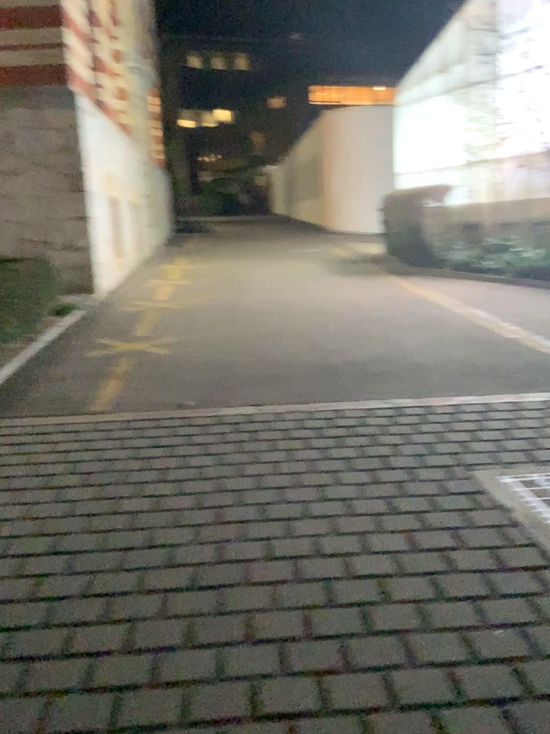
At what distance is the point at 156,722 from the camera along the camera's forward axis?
7.48 feet

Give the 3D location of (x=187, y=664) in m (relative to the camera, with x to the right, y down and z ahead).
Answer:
(-0.27, 0.92, 2.56)

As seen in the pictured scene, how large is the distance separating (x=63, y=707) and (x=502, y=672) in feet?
4.24

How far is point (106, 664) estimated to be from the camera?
2576 millimetres

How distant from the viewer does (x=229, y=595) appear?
118 inches

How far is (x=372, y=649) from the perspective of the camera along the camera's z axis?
262cm

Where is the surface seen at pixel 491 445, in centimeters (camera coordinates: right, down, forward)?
(122, 44, 462)

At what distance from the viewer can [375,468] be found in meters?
4.31

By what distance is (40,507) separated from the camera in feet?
12.8

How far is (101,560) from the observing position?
3319mm

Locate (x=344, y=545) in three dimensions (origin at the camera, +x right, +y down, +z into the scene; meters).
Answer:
(0.29, 0.74, 3.40)

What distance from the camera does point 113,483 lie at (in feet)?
13.7

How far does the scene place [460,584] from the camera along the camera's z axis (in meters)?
3.04

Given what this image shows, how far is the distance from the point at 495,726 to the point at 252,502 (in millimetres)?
1838
